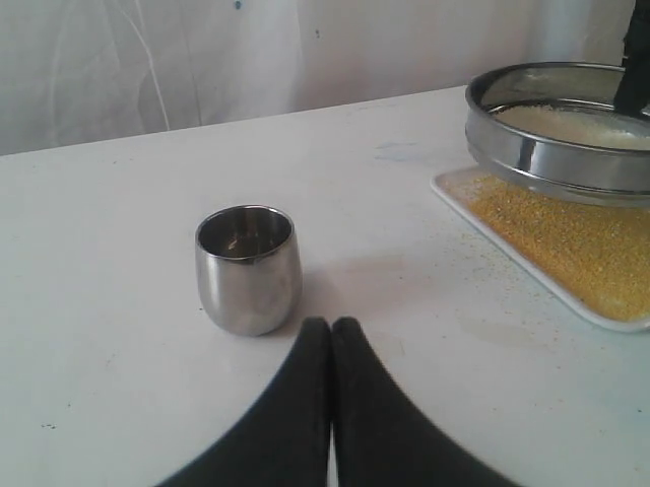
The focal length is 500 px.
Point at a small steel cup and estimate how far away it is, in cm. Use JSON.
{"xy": [248, 269], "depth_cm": 31.3}
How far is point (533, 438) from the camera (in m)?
0.279
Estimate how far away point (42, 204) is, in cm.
52.5
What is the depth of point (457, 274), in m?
0.411
